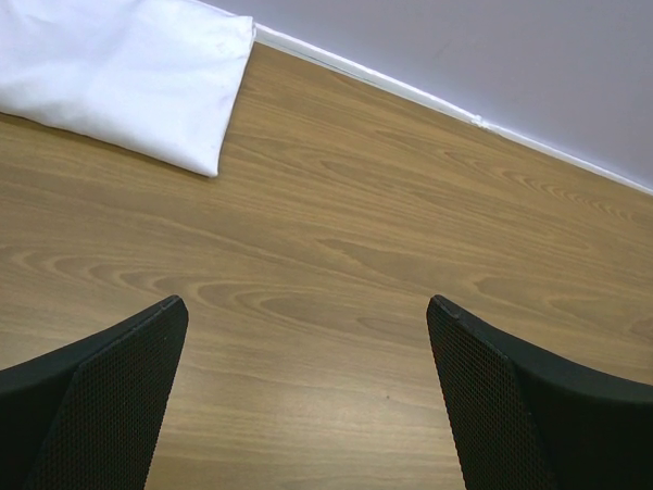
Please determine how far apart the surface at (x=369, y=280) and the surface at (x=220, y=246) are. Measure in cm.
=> 15.2
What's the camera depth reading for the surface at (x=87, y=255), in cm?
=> 34.5
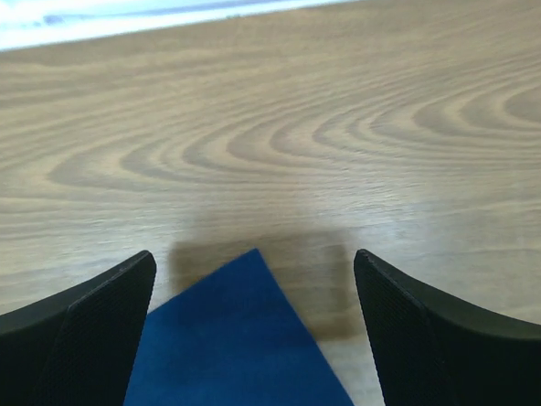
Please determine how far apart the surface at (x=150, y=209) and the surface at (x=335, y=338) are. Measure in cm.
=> 10.3
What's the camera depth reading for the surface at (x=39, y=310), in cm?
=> 8.5
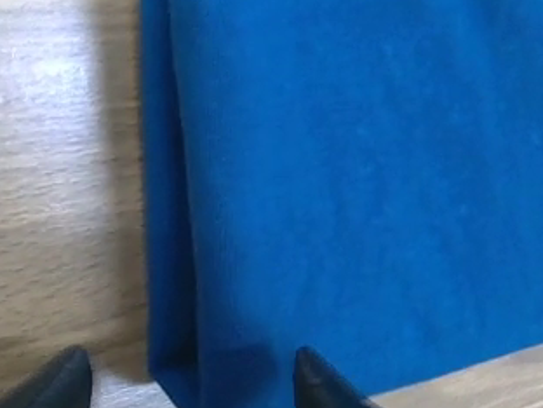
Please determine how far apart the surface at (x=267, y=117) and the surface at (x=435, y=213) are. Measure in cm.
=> 6.5
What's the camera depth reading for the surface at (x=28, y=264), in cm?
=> 15.1
